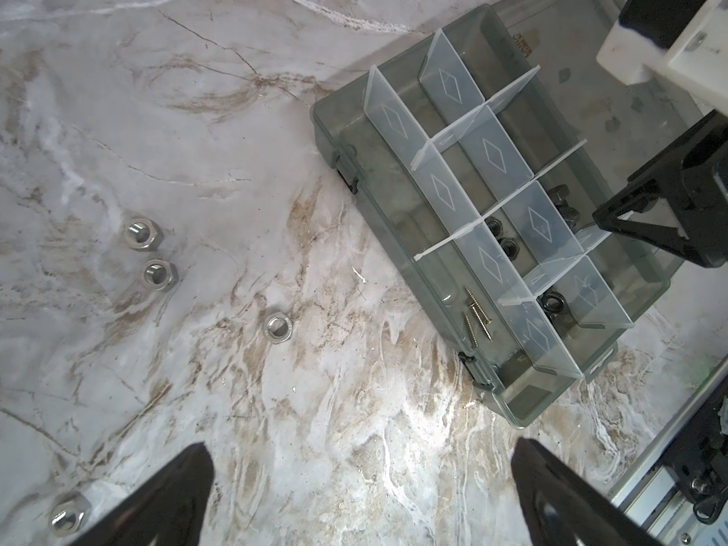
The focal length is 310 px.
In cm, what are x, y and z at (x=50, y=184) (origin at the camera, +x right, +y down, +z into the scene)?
(-25.9, -6.8, 25.8)

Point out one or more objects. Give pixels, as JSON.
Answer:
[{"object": "grey box", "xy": [387, 203]}]

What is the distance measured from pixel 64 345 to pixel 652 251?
508 millimetres

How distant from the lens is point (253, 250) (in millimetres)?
275

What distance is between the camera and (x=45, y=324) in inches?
9.54

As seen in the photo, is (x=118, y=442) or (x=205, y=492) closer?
(x=205, y=492)

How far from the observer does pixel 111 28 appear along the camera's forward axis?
0.28 m

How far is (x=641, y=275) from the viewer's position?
29.8 cm

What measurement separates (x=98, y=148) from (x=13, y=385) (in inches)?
7.44

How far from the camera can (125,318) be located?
252 mm

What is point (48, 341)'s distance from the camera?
0.790 ft

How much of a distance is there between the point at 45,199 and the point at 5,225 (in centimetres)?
3.4

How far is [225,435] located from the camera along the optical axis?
0.820 feet

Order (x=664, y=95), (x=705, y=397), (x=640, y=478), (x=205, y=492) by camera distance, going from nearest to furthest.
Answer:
(x=205, y=492), (x=640, y=478), (x=705, y=397), (x=664, y=95)

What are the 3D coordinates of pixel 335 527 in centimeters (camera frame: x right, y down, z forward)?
(-2.4, 20.3, 25.2)

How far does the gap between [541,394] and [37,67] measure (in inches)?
19.78

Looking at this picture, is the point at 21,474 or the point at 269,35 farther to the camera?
the point at 269,35

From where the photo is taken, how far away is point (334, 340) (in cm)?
27.4
